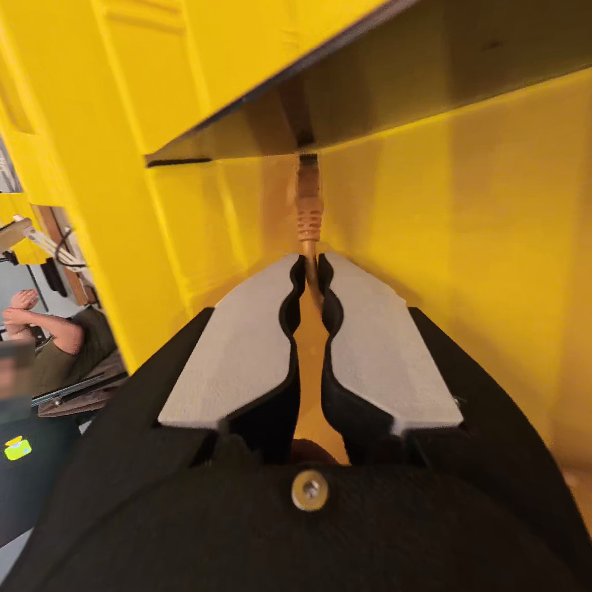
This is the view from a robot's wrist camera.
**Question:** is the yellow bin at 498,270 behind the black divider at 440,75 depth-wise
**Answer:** Yes.

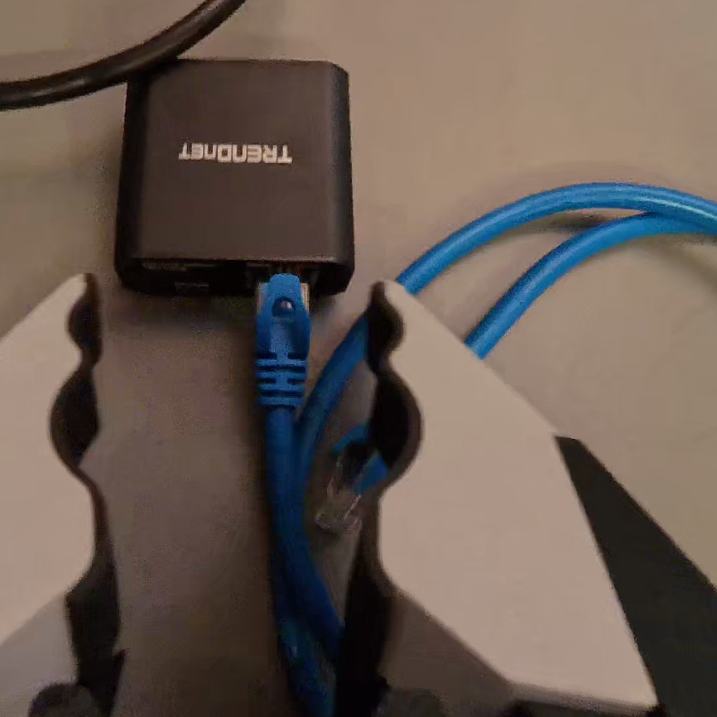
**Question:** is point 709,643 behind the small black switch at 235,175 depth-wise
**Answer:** No.

